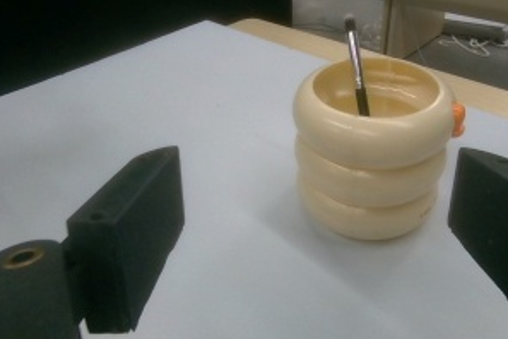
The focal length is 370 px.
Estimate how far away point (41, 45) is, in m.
0.763
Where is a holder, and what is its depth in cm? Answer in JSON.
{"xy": [373, 161], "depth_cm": 20.7}
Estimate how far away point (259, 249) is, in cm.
25.6
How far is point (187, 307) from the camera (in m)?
0.226
